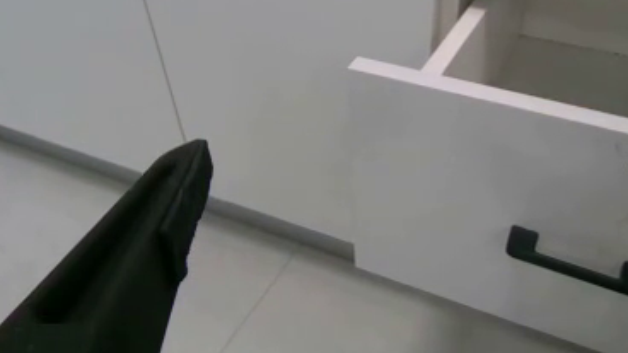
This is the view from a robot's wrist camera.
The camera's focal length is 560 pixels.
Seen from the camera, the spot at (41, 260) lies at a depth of 964 millimetres.
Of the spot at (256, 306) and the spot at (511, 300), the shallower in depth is the spot at (511, 300).
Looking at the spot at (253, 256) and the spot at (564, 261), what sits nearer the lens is the spot at (564, 261).
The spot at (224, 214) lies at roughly 985 millimetres from the camera.
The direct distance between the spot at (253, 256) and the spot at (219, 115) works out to 256 millimetres.
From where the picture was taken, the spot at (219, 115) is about 781 millimetres away.
